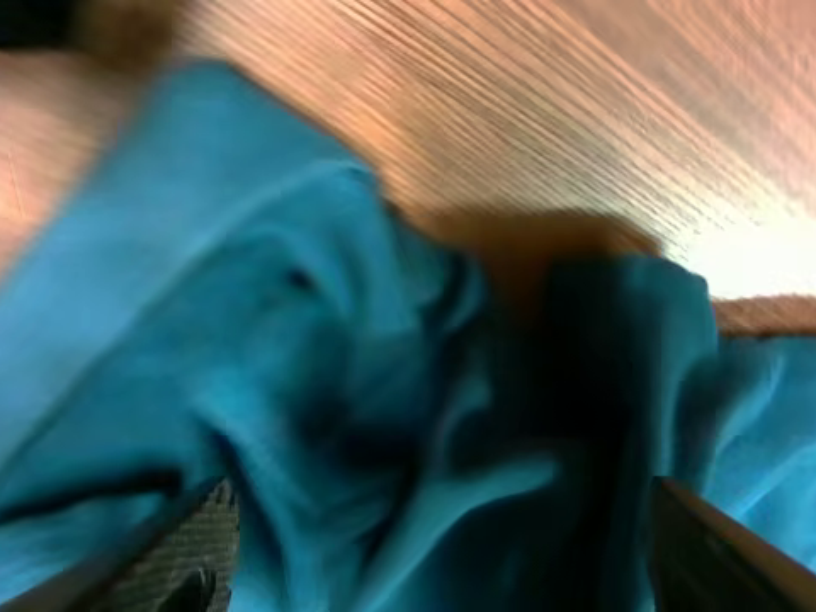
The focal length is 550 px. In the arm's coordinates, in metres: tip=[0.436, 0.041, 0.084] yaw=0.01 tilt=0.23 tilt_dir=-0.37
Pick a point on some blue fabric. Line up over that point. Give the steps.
Blue fabric: at (230, 330)
Going straight down, the gripper lands at: (389, 300)
Offset right in the picture ≈ -0.046 m
Offset up in the picture ≈ -0.011 m
Picture right, in the arm's axes = (cos(yaw), sin(yaw)) = (cos(0.01), sin(0.01)) = (1.000, 0.010)
Picture up, in the arm's axes = (-sin(yaw), cos(yaw)) = (-0.010, 1.000)
Move = offset right × picture right + offset up × picture up = -0.046 × (1.000, 0.010) + (-0.011) × (-0.010, 1.000) = (-0.046, -0.011) m
Target = tip + move = (0.436, 0.041) + (-0.046, -0.011) = (0.390, 0.030) m
Distance to move = √((-0.046)² + (-0.011)²) = 0.047 m
Lined up to begin with (within 0.02 m)? 0.047 ≥ 0.02, so no
